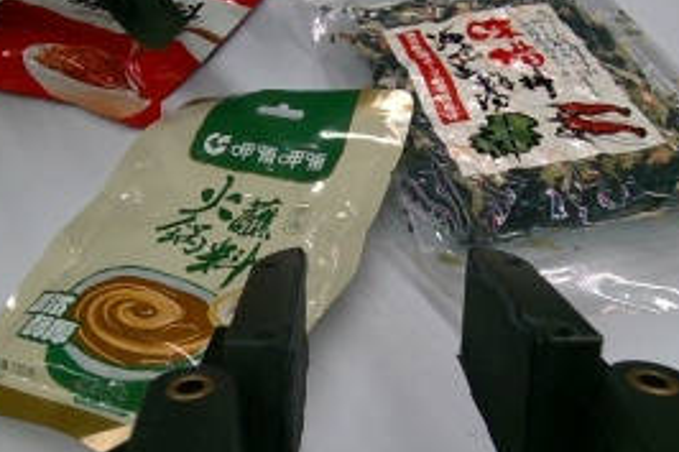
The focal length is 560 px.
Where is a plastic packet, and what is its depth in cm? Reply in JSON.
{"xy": [578, 164], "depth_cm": 23.8}
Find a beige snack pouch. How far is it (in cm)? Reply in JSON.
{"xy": [253, 174], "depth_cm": 24.8}
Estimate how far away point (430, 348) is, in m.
0.207
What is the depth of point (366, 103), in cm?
24.7
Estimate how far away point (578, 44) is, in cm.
29.0
